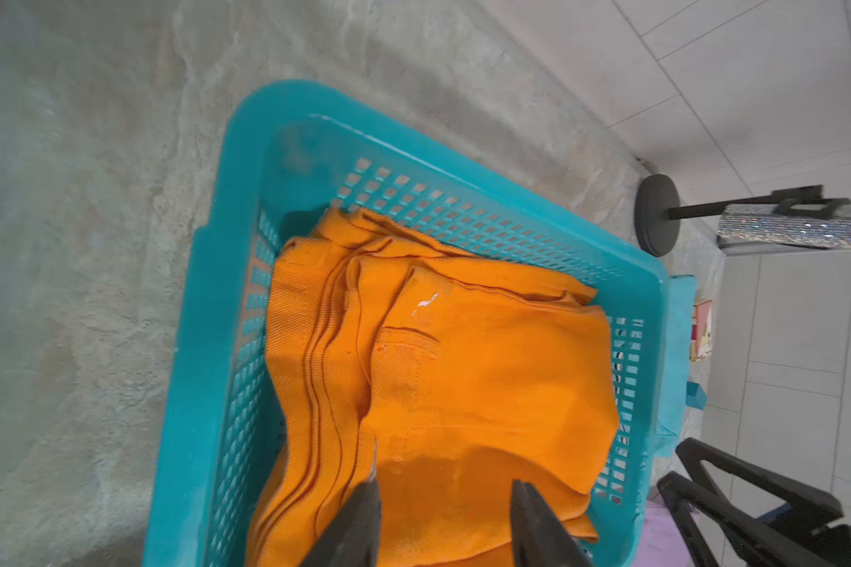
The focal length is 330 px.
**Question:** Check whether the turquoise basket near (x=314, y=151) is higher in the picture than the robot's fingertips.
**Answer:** Yes.

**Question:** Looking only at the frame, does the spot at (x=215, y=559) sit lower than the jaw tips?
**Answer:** Yes.

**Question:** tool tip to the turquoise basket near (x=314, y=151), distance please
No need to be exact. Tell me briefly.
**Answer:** About 5 in.

